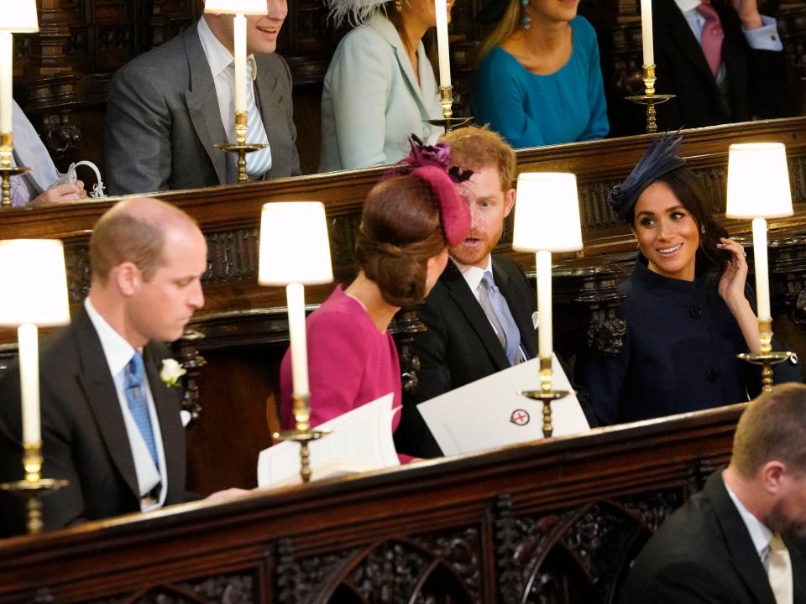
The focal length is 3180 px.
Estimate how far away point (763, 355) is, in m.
7.812
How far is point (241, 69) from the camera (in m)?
8.656
